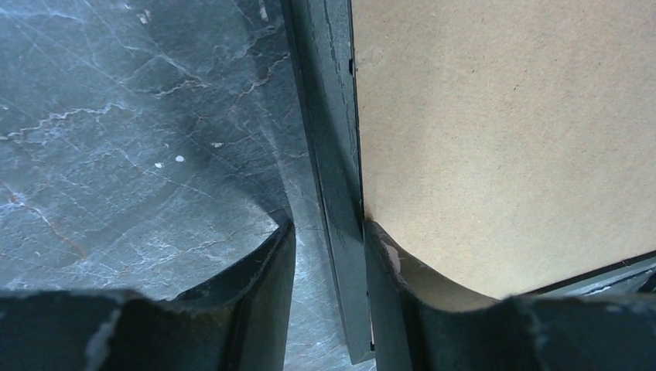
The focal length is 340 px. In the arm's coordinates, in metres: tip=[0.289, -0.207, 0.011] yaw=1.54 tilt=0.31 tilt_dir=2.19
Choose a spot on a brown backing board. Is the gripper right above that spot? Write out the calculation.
Brown backing board: pixel (507, 85)
Going straight down, the gripper lands at: (329, 228)
Gap right in the picture ≈ 0.063 m
Gap up in the picture ≈ 0.062 m
Picture right, in the arm's axes = (cos(yaw), sin(yaw)) = (cos(1.54), sin(1.54)) = (0.031, 1.000)
Picture up, in the arm's axes = (-sin(yaw), cos(yaw)) = (-1.000, 0.031)
Move = gap right × picture right + gap up × picture up = 0.063 × (0.031, 1.000) + 0.062 × (-1.000, 0.031) = (-0.060, 0.065) m
Target = tip + move = (0.289, -0.207) + (-0.060, 0.065) = (0.229, -0.142) m
Distance to move = √((-0.060)² + 0.065²) = 0.088 m
Lined up (within 0.02 m)? 0.088 ≥ 0.02, so no
